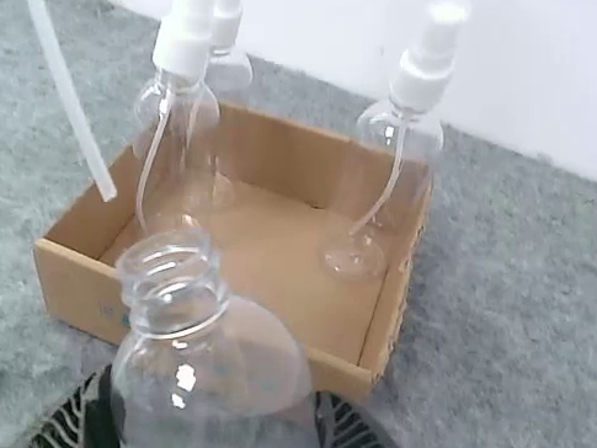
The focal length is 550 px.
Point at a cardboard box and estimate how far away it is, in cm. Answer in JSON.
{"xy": [270, 238], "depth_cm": 33.2}
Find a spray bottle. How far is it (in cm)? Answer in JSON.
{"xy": [176, 108], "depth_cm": 25.3}
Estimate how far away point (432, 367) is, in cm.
28.3
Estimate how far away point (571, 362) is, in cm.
29.2
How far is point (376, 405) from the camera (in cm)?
26.5
